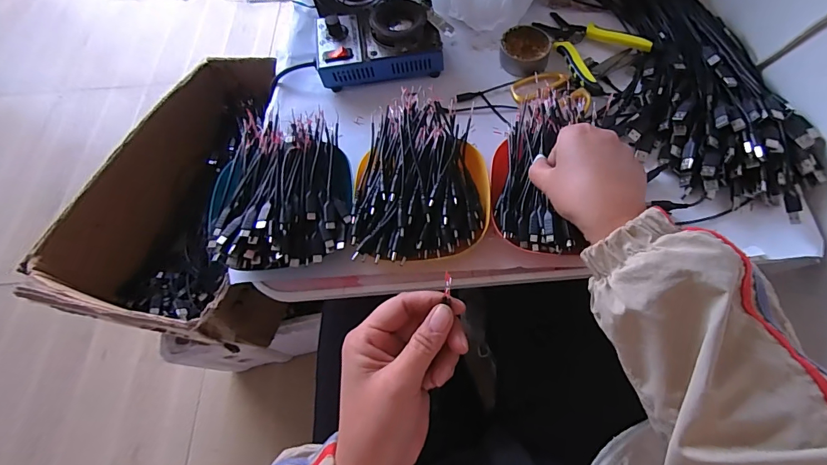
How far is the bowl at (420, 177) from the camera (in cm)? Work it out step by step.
Edges: (410, 91), (410, 261)
Actual size parallel to the image plane ≈ 17.4 cm
Size in pixels = 261 − 91 = 170 px
Focal length ≈ 410 px
Distance = focal length × actual size / size in pixels = 410 × 17.4 / 170 = 42.0 cm
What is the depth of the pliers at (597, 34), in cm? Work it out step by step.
Edges: (535, 22), (602, 94)
Actual size parallel to the image plane ≈ 12.7 cm
Size in pixels = √((602 − 535)² + (94 − 22)²) = 98 px
Distance = focal length × actual size / size in pixels = 410 × 12.7 / 98 = 53.1 cm
